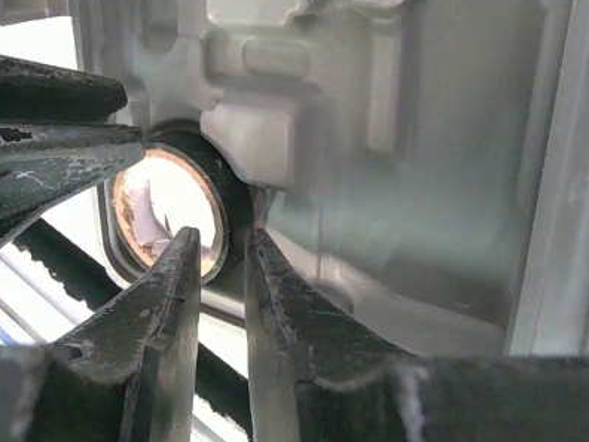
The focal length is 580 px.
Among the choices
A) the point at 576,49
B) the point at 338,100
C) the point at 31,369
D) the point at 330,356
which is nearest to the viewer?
the point at 31,369

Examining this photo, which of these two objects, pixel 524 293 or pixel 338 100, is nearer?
pixel 524 293

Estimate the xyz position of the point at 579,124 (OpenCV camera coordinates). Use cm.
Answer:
(4.7, -1.6, 10.1)

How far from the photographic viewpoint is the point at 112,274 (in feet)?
0.571

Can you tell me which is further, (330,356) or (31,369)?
(330,356)

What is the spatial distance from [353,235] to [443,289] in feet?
0.081

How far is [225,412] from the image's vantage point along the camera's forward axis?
0.213 metres

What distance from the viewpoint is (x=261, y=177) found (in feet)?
0.481

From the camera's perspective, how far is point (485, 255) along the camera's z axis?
0.136 metres

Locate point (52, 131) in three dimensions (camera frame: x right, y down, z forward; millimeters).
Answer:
(-52, -19, 120)

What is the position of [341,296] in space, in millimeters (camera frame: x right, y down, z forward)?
(12, 20, 159)

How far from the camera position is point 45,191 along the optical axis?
0.136 meters

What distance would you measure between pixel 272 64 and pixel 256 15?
18 mm

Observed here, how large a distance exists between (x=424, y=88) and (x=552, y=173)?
3.4 cm

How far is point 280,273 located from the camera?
0.363 feet

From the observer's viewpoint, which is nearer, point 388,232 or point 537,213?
point 537,213

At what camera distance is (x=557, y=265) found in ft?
0.366

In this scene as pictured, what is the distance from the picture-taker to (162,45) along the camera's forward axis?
15.3cm

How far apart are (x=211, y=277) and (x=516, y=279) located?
72 mm

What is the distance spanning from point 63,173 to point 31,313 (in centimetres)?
15.1

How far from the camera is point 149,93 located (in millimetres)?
160

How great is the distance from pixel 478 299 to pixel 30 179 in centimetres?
10.6

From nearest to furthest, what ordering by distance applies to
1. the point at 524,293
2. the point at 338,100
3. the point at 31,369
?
the point at 31,369 → the point at 524,293 → the point at 338,100
